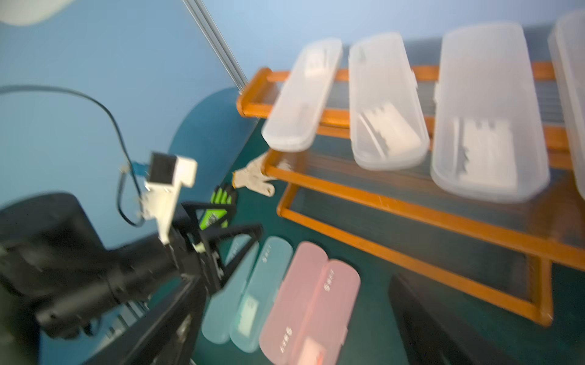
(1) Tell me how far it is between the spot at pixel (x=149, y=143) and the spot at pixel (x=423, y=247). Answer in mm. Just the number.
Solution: 716
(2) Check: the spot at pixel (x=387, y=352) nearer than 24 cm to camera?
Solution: no
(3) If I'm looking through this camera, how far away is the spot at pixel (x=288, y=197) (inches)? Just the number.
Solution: 22.0
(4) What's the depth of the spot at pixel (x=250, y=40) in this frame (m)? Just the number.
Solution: 0.594
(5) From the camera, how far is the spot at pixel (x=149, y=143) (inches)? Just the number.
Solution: 22.4
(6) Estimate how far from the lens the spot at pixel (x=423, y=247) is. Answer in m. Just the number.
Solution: 0.420
